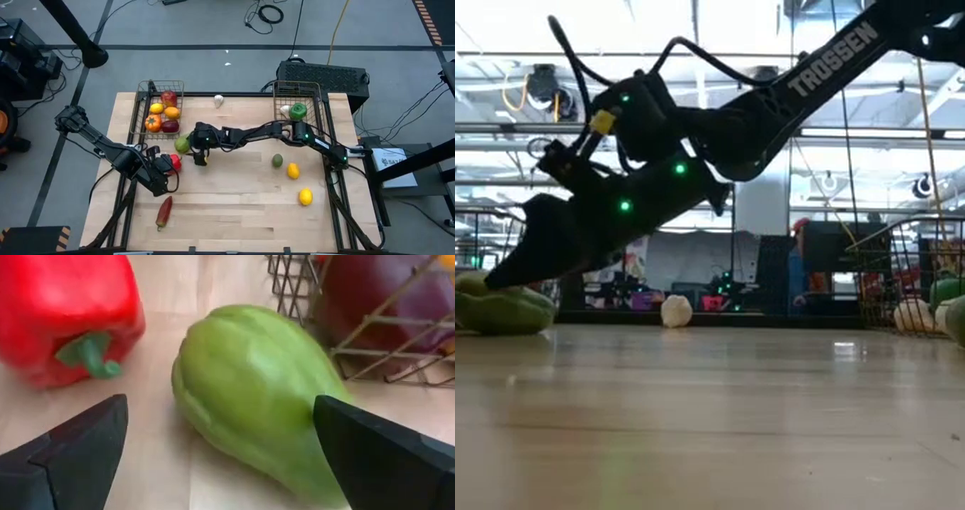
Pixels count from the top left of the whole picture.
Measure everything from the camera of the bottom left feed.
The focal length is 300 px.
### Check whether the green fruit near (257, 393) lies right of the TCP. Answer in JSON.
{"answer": true}

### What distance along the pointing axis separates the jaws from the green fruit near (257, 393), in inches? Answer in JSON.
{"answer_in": 0.2}

